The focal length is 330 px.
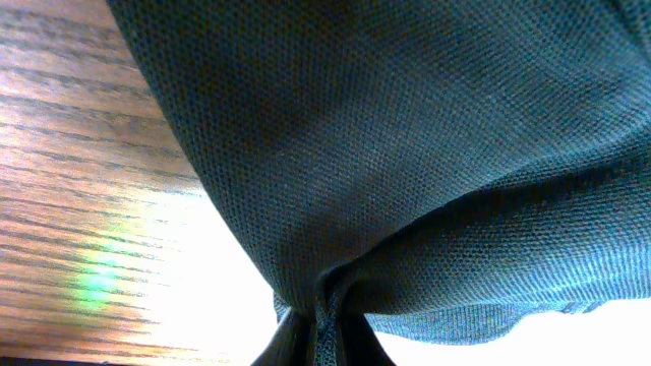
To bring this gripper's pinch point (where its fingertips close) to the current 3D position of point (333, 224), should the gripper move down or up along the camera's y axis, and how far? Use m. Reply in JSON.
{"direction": "up", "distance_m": 0.024}

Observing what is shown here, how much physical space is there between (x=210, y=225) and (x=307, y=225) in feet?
0.085

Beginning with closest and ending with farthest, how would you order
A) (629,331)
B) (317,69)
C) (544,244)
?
1. (317,69)
2. (544,244)
3. (629,331)

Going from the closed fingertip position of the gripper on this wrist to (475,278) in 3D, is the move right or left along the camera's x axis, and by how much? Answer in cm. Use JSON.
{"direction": "right", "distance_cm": 4.0}

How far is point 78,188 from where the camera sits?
2.87 inches

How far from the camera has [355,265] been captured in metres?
0.089

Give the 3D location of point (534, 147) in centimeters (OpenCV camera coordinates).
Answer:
(4.5, -0.8, 7.1)

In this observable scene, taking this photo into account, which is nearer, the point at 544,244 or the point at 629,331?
the point at 544,244

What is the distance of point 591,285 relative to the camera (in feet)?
0.320

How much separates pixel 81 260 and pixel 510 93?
0.112 m

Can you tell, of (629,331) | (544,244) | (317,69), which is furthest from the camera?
(629,331)

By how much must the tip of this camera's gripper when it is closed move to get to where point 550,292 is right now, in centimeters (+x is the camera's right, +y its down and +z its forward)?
(6.7, -0.2, 0.2)

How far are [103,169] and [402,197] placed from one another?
6.6 cm

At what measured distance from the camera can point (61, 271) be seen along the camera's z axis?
9.2 centimetres

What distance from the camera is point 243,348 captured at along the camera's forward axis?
130 millimetres

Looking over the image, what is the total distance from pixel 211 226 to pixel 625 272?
0.116m

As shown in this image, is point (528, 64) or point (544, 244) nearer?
point (528, 64)

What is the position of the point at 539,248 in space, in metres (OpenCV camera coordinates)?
(0.055, 0.017, 0.084)

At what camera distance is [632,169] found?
0.077 m

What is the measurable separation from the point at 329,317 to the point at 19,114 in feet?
0.252

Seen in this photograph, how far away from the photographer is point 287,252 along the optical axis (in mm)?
78

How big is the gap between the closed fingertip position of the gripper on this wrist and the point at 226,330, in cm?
4.8

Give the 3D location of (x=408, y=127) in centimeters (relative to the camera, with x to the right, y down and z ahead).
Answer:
(1.6, -1.1, 6.6)

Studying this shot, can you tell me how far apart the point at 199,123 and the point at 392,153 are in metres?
0.038

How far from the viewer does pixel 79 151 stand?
6.7cm

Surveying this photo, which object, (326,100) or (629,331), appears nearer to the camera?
(326,100)

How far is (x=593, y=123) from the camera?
0.067m
